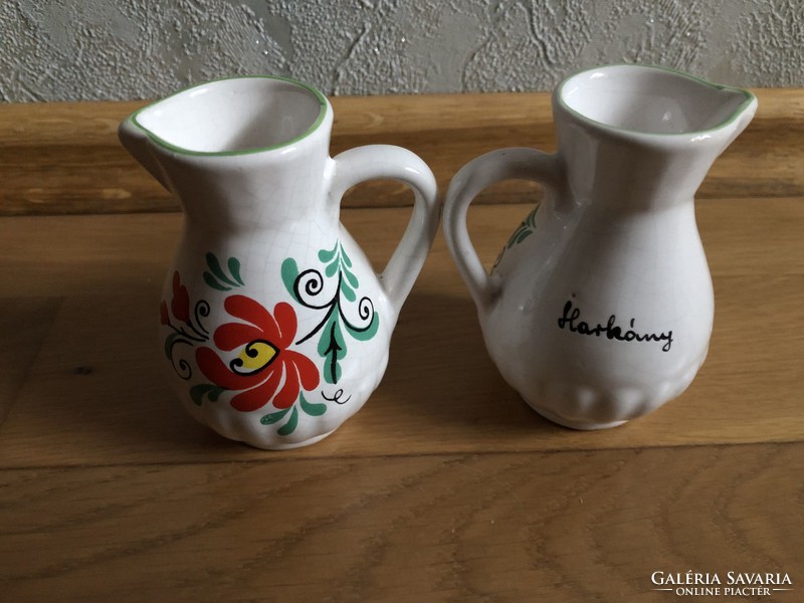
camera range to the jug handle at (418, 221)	336 mm
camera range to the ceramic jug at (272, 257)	308 mm
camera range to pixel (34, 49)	433 mm
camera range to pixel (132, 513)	328 mm
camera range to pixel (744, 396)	364 mm
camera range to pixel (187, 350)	316 mm
